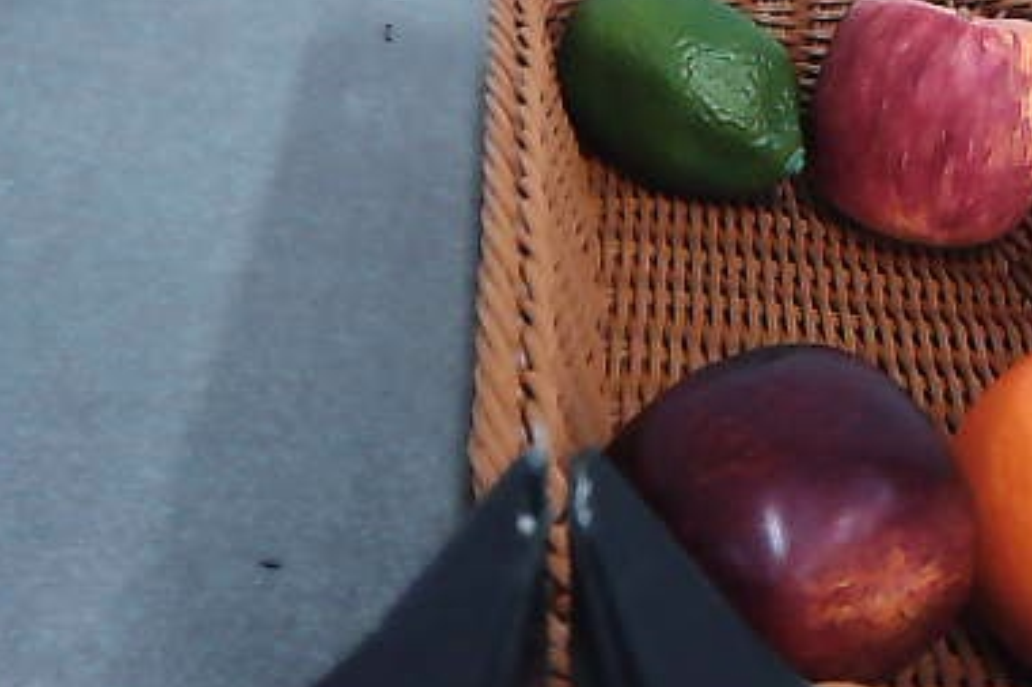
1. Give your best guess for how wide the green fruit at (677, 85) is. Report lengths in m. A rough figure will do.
Somewhere near 0.06 metres.
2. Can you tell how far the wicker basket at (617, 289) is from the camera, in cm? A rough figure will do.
Roughly 33 centimetres.
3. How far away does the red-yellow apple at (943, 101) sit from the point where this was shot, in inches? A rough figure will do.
I'd estimate 13 inches.
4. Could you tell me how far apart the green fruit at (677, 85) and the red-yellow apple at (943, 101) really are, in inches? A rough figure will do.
I'd say 3 inches.
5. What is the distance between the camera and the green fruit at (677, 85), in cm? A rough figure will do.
Somewhere near 35 centimetres.
